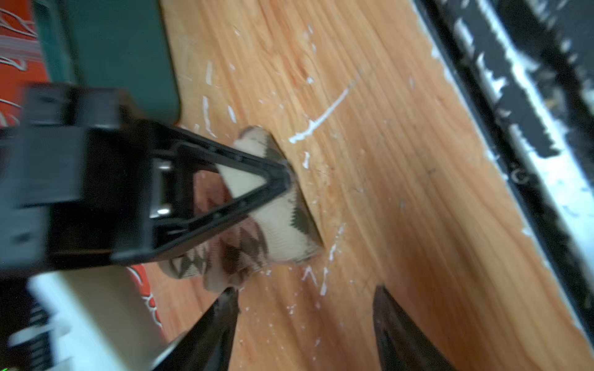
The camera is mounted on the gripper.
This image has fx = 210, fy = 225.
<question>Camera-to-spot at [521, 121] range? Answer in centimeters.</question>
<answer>7.4</answer>
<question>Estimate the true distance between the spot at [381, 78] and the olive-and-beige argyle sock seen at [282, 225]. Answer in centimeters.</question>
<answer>9.1</answer>
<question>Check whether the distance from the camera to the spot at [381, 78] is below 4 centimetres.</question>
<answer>no</answer>
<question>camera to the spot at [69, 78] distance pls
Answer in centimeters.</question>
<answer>16.7</answer>
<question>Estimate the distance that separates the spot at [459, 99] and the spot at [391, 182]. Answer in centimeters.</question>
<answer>4.2</answer>
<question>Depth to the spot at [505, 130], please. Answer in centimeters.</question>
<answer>7.7</answer>
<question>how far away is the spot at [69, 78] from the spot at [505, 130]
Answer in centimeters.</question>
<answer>28.5</answer>
